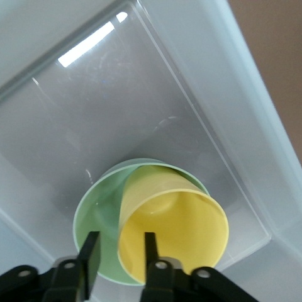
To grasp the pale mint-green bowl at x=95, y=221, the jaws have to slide left.
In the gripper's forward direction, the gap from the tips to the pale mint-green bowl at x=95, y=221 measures 71 mm.
